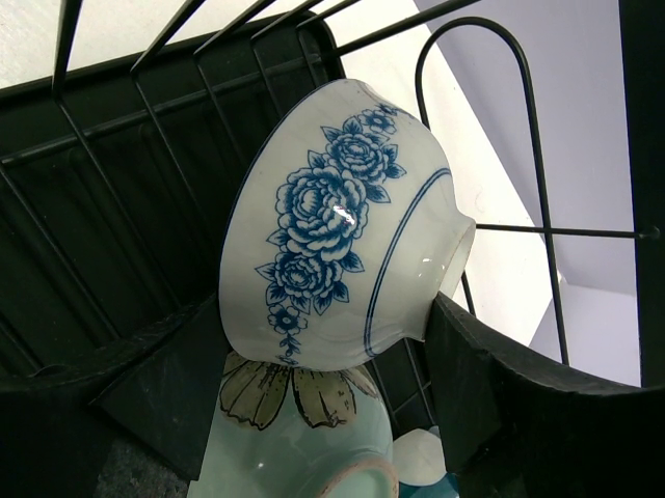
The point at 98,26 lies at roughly 18.7 centimetres from the camera.
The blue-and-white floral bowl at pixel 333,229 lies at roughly 11.3 centimetres from the camera.
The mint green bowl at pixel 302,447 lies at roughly 16.0 centimetres from the camera.
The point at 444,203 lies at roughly 12.9 centimetres from the camera.
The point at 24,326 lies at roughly 16.0 centimetres from the camera.
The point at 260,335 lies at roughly 12.6 centimetres from the camera.
